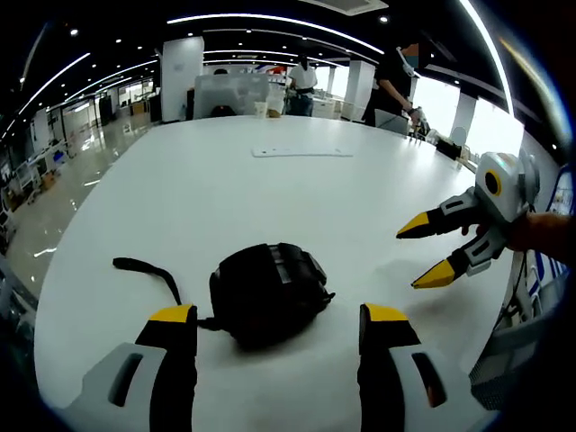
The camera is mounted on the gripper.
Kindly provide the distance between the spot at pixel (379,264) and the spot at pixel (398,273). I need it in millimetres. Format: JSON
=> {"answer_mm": 33}
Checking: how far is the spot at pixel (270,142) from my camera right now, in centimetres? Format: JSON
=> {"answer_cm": 57.0}
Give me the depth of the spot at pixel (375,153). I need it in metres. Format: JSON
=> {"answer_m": 0.643}
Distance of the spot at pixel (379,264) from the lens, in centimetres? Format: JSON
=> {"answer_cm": 23.8}
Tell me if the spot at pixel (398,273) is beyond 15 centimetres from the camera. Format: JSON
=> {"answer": true}
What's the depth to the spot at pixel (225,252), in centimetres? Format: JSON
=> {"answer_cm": 23.3}
